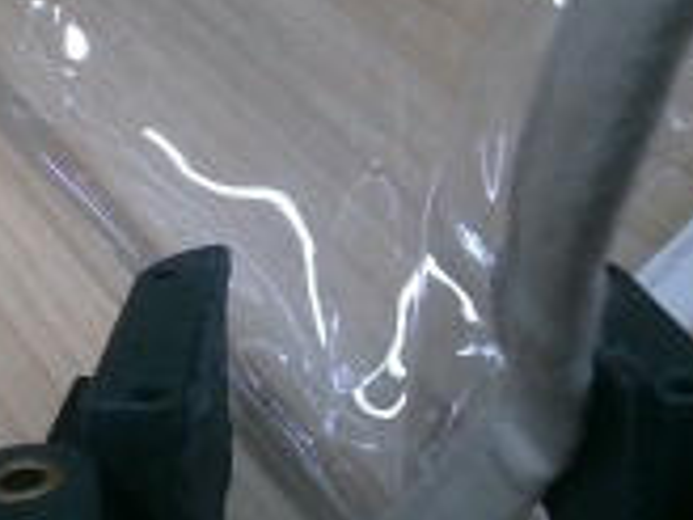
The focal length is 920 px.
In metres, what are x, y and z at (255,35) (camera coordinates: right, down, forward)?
(-0.015, -0.036, 0.147)

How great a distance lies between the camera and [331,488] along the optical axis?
0.110m

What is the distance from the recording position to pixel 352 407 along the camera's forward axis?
116mm

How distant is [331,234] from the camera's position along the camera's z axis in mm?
129

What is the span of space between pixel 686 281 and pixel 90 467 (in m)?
0.097

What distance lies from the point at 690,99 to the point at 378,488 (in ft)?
0.286

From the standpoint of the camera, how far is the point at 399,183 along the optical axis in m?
0.136

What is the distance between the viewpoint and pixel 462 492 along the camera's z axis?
0.084m

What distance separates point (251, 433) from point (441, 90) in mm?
65

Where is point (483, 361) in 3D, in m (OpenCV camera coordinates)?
(0.017, 0.013, 0.115)

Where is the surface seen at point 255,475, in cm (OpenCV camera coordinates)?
(-1.1, 2.6, 10.9)

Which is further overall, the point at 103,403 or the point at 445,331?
the point at 445,331

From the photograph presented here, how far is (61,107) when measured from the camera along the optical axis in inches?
5.27

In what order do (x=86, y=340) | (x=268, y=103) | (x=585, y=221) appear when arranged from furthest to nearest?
(x=268, y=103), (x=86, y=340), (x=585, y=221)

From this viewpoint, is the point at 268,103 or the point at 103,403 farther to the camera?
the point at 268,103

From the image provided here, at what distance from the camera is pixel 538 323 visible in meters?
0.068

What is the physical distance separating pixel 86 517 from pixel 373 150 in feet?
0.288

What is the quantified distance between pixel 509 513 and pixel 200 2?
100mm

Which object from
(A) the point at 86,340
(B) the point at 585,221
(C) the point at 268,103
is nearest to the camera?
(B) the point at 585,221

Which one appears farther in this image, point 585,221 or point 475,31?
point 475,31

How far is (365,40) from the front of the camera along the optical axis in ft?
0.494

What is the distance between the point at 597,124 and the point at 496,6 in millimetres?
111

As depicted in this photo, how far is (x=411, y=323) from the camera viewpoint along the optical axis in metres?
0.124
